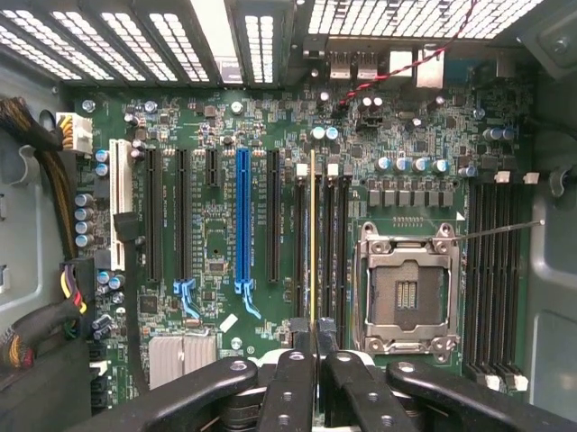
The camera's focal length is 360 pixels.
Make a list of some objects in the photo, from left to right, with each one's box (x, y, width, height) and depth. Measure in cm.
1. black cable bundle: [0, 298, 80, 70], 17.7 cm
2. black cable bundle: [0, 98, 77, 162], 17.3 cm
3. white power connector: [56, 112, 37, 43], 22.6 cm
4. green motherboard: [76, 82, 457, 324], 24.2 cm
5. white expansion slot: [109, 140, 24, 131], 22.9 cm
6. black flat cable: [114, 212, 36, 182], 22.6 cm
7. black expansion slot: [143, 148, 20, 134], 24.1 cm
8. black expansion slot: [174, 149, 19, 132], 24.1 cm
9. black expansion slot: [206, 148, 15, 39], 23.8 cm
10. blue expansion slot: [234, 148, 27, 172], 24.1 cm
11. black expansion slot: [266, 149, 15, 134], 24.0 cm
12. black memory slot: [292, 184, 14, 133], 24.6 cm
13. black memory slot: [322, 179, 12, 139], 24.9 cm
14. black memory slot: [335, 176, 16, 170], 25.1 cm
15. black memory slot: [463, 184, 18, 191], 25.5 cm
16. black memory slot: [490, 185, 20, 179], 25.2 cm
17. black memory slot: [503, 185, 22, 184], 25.6 cm

